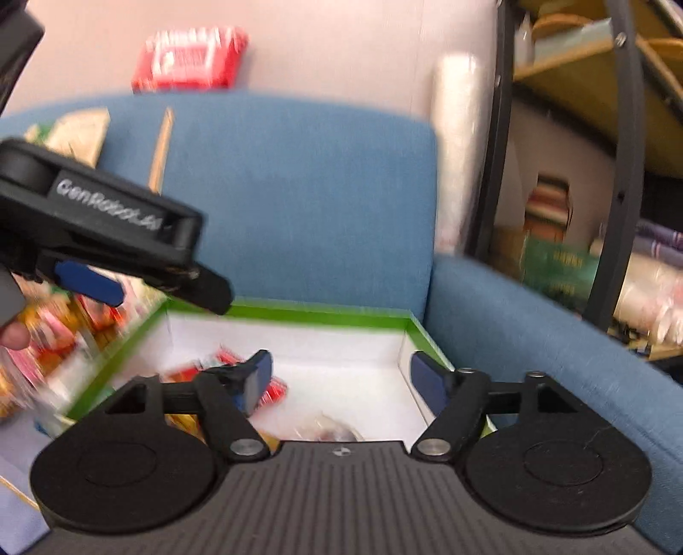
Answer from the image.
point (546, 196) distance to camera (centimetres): 40.3
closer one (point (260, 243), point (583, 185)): point (260, 243)
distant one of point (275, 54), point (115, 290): point (275, 54)
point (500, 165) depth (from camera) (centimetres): 42.4
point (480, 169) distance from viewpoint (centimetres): 40.9
